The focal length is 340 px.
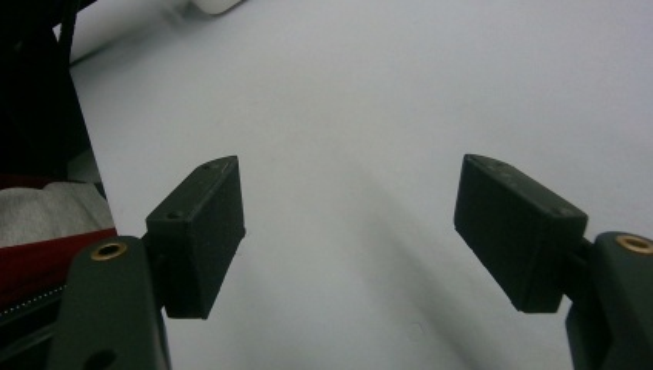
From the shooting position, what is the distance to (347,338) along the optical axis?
0.136 m

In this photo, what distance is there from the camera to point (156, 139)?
0.817ft

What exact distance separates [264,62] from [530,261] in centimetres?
24.2

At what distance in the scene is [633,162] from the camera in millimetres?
145

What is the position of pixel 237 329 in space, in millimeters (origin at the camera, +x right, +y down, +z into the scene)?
(-40, 65, 151)

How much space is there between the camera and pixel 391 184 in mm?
172

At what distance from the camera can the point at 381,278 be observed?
146mm

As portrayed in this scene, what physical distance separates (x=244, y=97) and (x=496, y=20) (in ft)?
0.593

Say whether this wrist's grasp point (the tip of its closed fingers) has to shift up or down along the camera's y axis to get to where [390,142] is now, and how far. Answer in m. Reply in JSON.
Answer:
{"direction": "up", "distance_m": 0.030}

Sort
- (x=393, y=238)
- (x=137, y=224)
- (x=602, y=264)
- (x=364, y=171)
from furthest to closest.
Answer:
(x=137, y=224) > (x=364, y=171) > (x=393, y=238) > (x=602, y=264)

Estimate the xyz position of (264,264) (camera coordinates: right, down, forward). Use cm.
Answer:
(-3.1, 4.0, 16.6)

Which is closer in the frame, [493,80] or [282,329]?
[282,329]

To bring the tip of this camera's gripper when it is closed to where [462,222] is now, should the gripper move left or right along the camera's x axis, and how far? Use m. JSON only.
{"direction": "right", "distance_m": 0.034}

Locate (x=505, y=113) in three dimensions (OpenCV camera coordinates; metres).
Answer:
(0.096, -0.038, 0.177)

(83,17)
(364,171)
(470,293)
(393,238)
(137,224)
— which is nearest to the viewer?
(470,293)

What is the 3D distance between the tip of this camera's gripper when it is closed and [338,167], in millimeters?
76

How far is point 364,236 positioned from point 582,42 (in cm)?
16.9

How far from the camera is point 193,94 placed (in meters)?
0.268

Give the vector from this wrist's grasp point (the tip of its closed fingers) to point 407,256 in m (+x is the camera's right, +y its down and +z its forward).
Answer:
(0.027, 0.025, 0.036)

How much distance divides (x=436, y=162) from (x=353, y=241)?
5.9 centimetres

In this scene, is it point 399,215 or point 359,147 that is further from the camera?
point 359,147

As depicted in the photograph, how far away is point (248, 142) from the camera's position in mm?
218

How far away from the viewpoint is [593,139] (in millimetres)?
155

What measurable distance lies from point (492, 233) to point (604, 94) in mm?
137

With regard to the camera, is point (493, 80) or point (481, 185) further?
point (493, 80)

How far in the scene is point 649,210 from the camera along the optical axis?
0.133 metres

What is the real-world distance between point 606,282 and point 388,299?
0.089m
